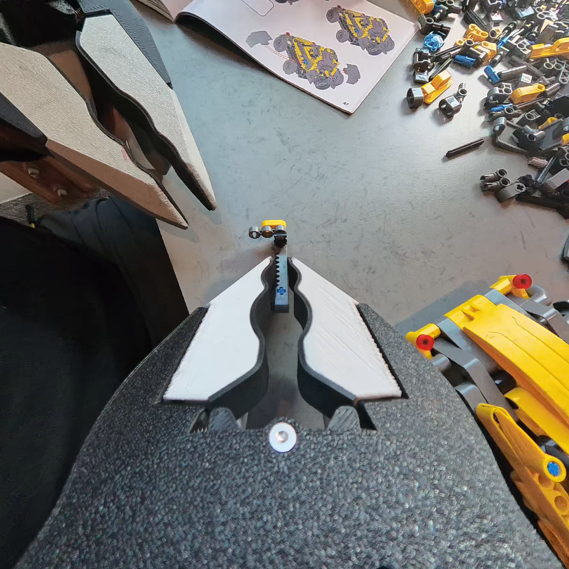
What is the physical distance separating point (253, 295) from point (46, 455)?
144mm

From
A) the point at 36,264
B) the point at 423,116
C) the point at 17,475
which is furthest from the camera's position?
the point at 423,116

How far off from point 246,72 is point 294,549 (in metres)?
0.275

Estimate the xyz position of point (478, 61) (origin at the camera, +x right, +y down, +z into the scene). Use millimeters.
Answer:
(165, -189, 203)

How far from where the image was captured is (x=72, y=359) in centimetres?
15.2

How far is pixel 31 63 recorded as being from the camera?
103 mm

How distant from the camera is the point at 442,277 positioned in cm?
15.9

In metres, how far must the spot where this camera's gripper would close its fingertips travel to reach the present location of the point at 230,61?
0.188

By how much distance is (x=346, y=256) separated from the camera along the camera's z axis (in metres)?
0.161

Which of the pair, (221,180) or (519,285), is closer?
(519,285)

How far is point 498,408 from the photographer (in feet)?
0.311

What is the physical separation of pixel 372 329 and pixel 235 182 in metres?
0.143

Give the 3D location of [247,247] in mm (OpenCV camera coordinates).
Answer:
(-25, -25, 161)

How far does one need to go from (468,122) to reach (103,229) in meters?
0.357

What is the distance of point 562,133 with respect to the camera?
0.170 metres

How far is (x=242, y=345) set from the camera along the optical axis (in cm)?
7.8

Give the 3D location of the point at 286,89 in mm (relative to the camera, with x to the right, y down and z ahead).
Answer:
(1, -161, 197)

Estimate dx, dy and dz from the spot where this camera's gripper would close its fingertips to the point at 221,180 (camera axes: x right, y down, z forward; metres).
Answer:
(-0.045, -0.062, 0.021)

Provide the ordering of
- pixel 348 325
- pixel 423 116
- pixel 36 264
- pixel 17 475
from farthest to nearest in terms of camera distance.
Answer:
1. pixel 423 116
2. pixel 36 264
3. pixel 17 475
4. pixel 348 325

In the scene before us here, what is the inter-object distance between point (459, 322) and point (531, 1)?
0.322m

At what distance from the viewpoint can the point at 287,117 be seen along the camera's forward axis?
189 mm

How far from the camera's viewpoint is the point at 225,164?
17.7cm

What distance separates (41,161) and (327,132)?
39.77 inches

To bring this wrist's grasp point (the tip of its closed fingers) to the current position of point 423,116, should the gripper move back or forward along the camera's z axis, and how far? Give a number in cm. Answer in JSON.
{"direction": "forward", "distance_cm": 4.0}

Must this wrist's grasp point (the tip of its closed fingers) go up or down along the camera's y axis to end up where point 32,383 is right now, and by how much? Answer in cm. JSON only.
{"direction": "down", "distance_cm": 6.8}

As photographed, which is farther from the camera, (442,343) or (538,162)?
(538,162)
